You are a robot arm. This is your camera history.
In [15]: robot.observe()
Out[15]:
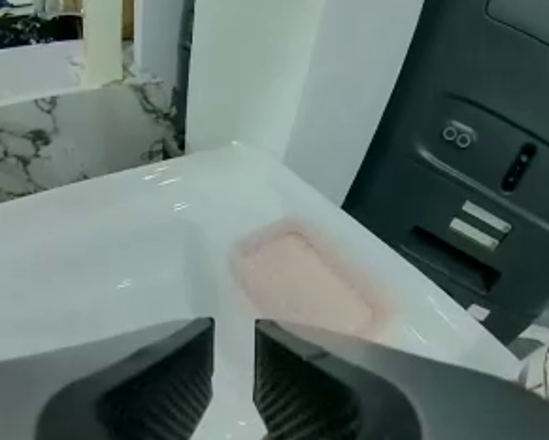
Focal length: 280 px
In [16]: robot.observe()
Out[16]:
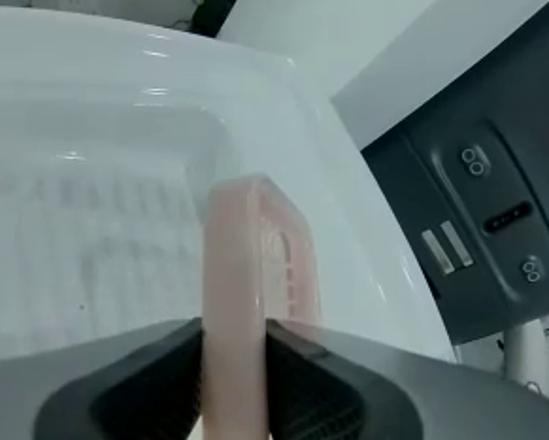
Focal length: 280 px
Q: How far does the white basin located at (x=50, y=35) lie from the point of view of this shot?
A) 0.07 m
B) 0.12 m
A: B)
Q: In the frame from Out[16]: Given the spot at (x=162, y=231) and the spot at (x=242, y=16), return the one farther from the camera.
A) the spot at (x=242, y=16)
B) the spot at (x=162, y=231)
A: A)
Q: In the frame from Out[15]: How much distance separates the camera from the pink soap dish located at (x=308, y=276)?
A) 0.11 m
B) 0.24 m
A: B)
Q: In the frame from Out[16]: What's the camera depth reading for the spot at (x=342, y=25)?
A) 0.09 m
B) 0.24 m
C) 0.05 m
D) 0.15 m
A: B)
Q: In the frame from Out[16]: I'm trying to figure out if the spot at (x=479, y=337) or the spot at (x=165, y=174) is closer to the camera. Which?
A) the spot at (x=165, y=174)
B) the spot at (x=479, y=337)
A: A)
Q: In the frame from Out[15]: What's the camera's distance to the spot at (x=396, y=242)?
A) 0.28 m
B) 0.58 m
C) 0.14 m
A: B)
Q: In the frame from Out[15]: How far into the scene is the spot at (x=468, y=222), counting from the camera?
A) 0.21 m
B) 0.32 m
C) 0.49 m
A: C)
